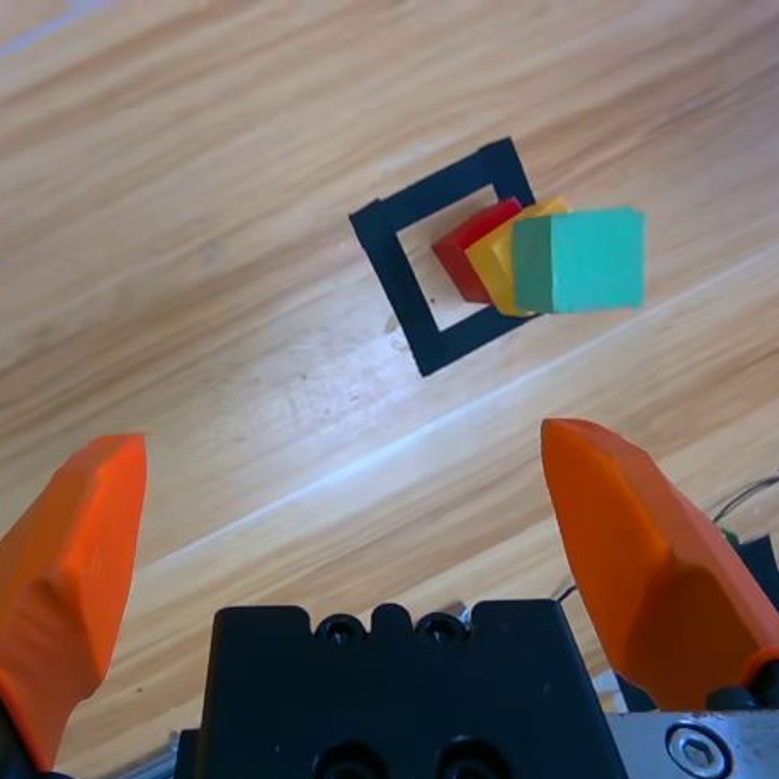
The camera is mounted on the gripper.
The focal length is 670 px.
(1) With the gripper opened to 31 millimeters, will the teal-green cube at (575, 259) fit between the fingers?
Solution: no
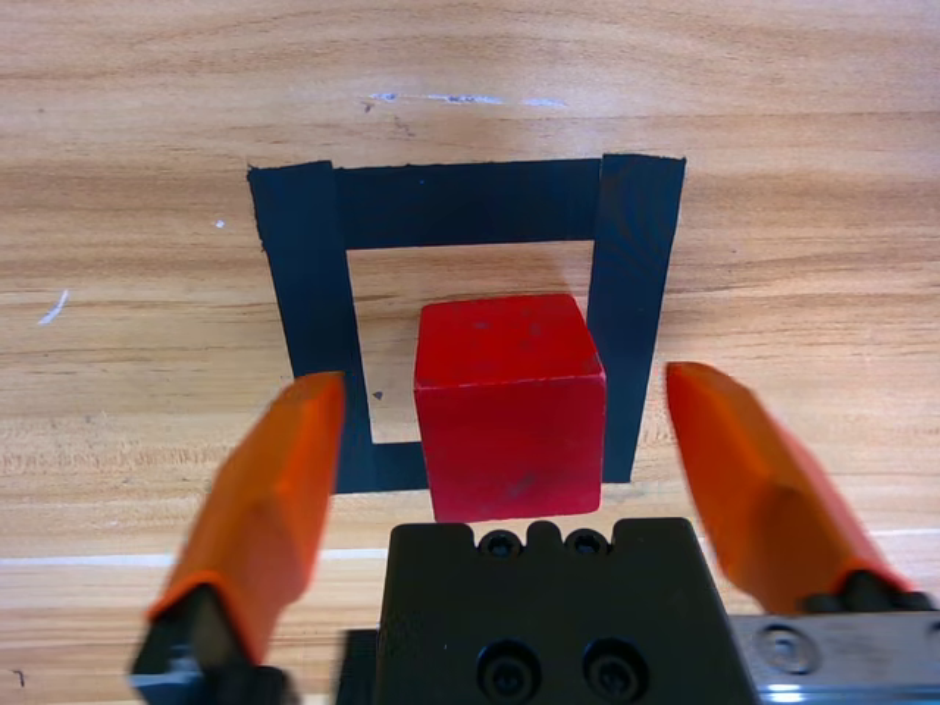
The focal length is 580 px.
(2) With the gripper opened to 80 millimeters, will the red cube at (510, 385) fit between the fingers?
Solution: yes
